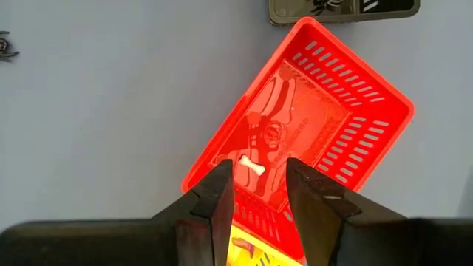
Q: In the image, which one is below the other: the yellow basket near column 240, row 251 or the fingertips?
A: the yellow basket near column 240, row 251
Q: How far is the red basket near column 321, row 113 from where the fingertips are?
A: 145 millimetres
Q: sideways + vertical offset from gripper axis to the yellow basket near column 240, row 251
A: left 6 millimetres, down 135 millimetres
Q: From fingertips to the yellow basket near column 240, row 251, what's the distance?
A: 158 millimetres
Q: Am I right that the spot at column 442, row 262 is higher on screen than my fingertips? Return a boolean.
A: false
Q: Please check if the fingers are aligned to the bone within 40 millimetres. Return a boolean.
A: false
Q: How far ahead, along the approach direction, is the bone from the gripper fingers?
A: 103 millimetres
